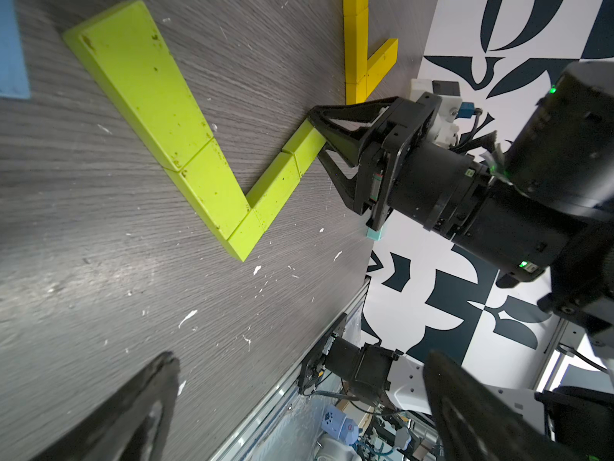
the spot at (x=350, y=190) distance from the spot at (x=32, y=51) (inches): 8.0
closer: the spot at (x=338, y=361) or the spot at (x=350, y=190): spot at (x=350, y=190)
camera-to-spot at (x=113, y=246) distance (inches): 4.9
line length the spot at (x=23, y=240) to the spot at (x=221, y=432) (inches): 10.7
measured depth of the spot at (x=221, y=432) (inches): 11.0
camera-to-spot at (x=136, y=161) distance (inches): 4.8
